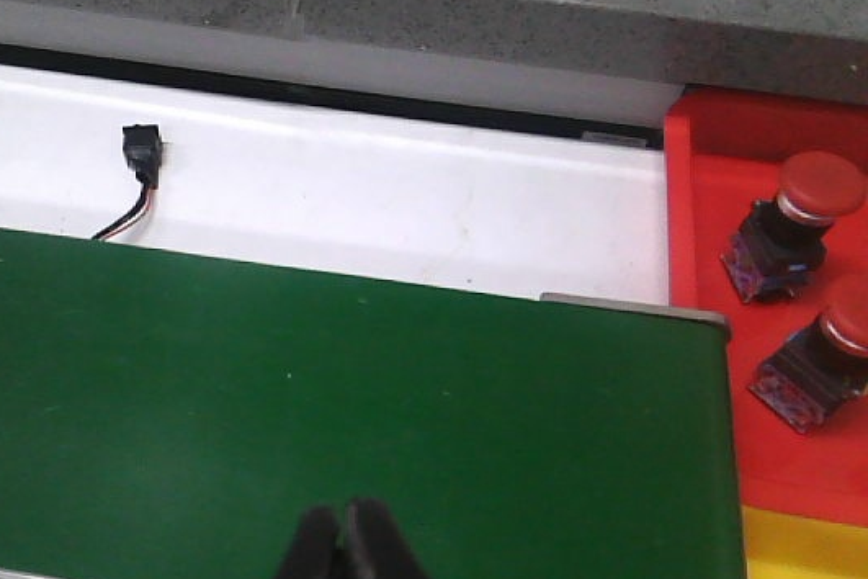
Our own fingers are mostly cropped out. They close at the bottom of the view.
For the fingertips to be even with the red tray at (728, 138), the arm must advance 37.5cm.
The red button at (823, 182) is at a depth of 36.0cm.
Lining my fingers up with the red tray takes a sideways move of 21.4cm right.
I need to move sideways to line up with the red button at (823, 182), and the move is 20.9cm right.
